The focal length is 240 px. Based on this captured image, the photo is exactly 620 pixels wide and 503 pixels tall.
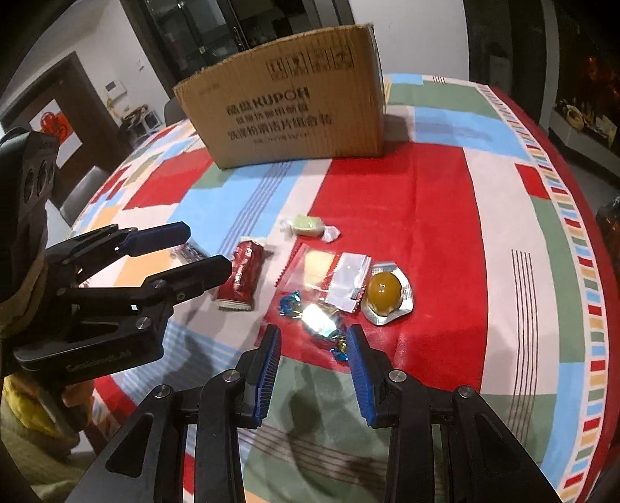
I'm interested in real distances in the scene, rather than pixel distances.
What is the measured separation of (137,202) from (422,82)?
0.676m

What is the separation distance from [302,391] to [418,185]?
0.659 ft

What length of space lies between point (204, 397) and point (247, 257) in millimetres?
132

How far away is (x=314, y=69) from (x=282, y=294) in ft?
0.660

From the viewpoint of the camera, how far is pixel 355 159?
24.7 cm

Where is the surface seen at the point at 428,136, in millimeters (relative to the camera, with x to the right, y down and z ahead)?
(147, -167, 247)

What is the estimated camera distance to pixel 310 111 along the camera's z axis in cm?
20.5

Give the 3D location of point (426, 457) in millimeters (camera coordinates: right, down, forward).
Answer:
(29, 49, 41)

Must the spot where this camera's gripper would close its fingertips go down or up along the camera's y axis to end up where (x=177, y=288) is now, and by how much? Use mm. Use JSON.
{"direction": "up", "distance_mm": 26}

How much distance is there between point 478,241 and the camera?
15.7 cm

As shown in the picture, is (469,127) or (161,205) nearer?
(469,127)

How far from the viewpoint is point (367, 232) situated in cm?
18.9

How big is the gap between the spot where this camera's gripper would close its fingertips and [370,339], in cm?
3.9

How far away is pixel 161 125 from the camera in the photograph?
1.589m

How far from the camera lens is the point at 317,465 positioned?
0.107 metres

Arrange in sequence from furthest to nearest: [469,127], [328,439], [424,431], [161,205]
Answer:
1. [161,205]
2. [469,127]
3. [328,439]
4. [424,431]

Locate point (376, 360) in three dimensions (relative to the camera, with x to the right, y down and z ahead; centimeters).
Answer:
(2.5, 3.8, 8.9)

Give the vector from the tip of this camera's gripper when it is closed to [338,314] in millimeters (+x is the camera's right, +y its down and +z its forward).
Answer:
(14, -7, 14)

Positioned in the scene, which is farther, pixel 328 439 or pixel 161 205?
pixel 161 205

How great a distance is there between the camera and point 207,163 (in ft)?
1.159

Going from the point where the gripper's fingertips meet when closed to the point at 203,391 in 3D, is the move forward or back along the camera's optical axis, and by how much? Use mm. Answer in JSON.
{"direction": "back", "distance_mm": 64}

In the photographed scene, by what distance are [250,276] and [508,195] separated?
0.255 meters

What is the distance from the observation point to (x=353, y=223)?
0.197 meters

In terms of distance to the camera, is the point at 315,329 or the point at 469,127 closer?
the point at 315,329

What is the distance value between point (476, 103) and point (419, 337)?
45.6 centimetres

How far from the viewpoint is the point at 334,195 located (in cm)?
22.1

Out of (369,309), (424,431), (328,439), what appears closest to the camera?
(424,431)
